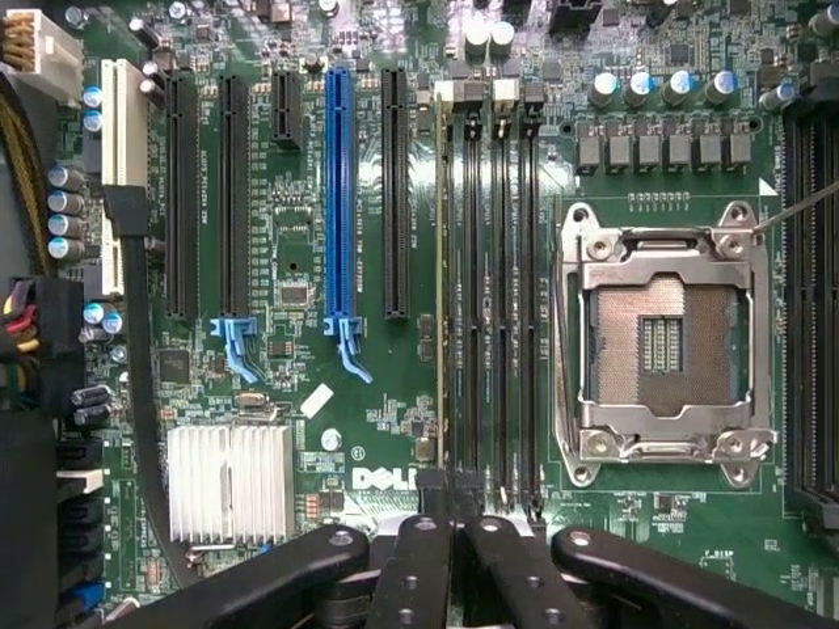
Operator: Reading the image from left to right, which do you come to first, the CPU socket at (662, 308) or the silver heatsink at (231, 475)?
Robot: The silver heatsink.
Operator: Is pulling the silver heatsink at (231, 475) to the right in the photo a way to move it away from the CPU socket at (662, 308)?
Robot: No.
